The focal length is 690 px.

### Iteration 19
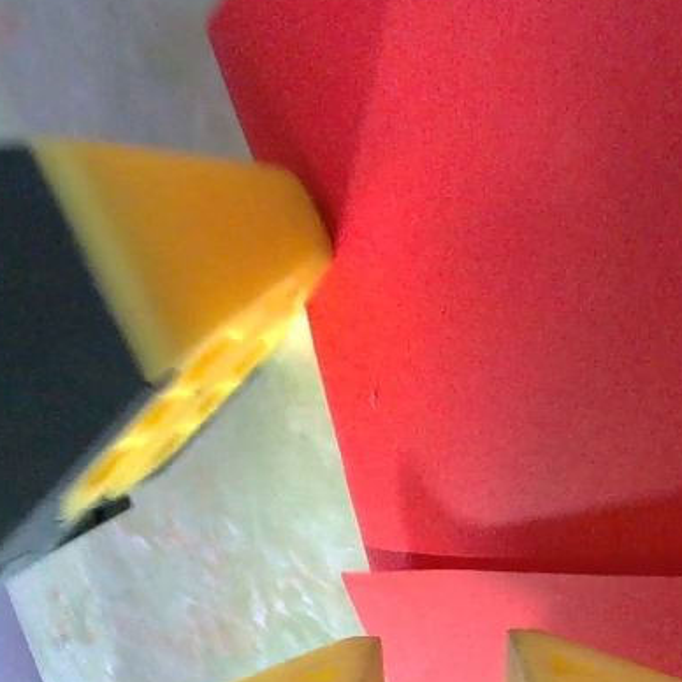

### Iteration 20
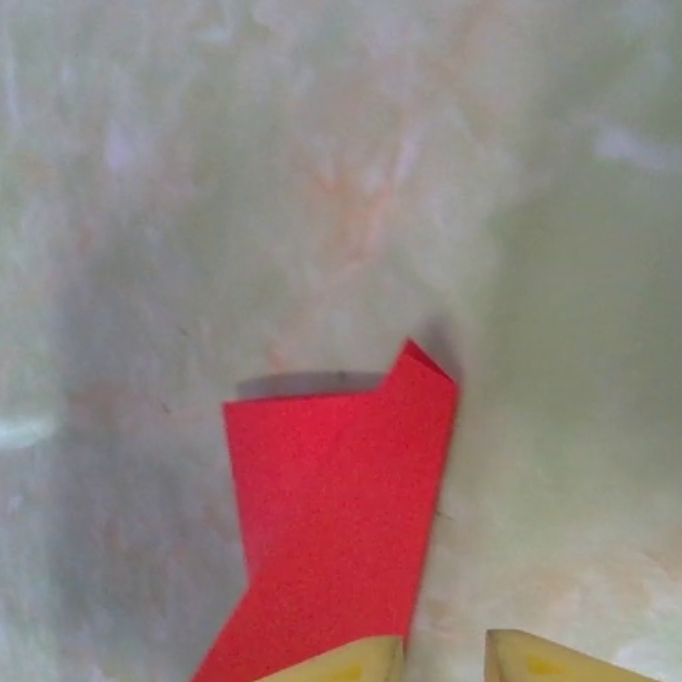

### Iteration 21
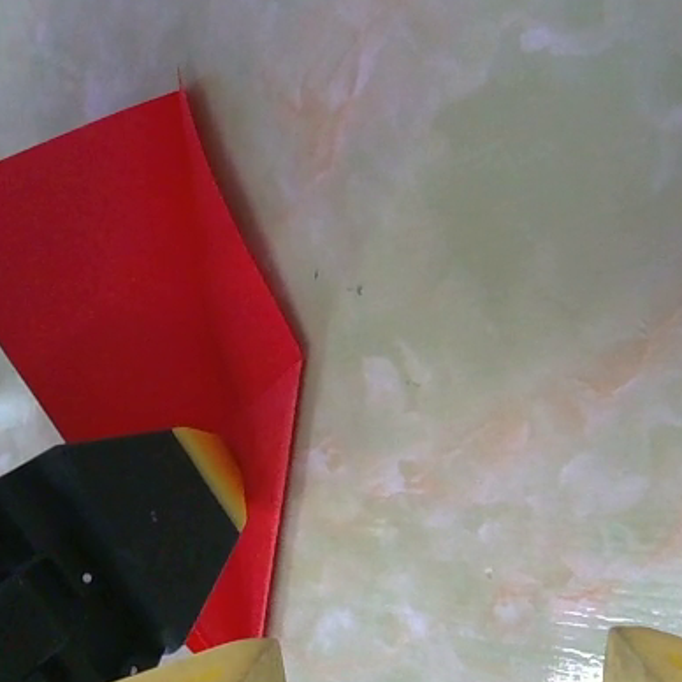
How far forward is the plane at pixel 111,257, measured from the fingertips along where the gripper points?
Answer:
0.138 m
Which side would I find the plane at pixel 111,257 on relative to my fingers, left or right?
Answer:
left
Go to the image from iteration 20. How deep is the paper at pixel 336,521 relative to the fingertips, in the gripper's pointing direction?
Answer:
0.074 m
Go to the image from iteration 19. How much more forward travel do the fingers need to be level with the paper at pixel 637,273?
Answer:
0.009 m
